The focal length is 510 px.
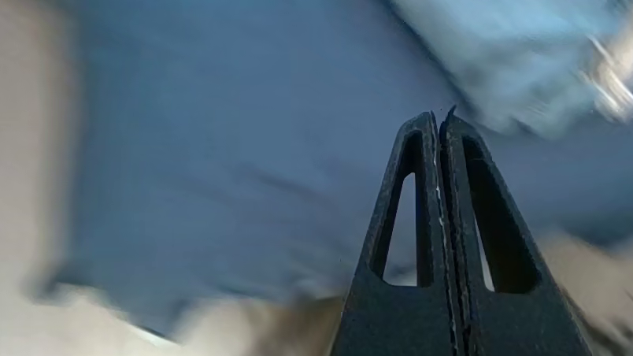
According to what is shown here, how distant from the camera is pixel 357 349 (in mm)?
72

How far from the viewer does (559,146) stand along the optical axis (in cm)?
43.9

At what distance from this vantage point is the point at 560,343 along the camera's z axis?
0.072m

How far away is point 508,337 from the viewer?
0.238ft
